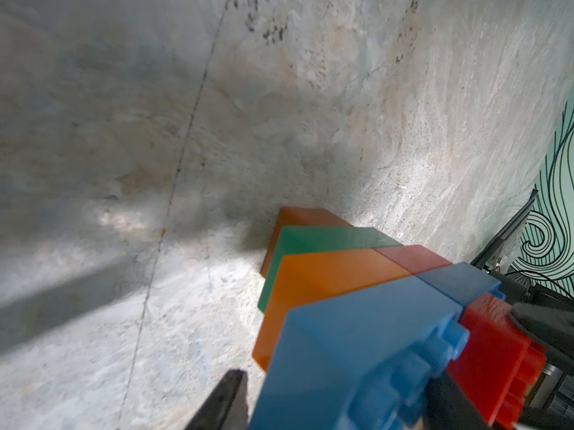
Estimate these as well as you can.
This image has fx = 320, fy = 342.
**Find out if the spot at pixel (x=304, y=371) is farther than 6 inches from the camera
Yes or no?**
No.

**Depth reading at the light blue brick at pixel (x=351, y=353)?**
2.7 inches.

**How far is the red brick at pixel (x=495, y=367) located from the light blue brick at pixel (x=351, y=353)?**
2.4 inches.

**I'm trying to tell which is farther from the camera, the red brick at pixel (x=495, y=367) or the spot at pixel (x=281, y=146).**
The spot at pixel (x=281, y=146).

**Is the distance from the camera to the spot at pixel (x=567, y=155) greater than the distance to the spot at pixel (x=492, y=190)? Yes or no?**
Yes.

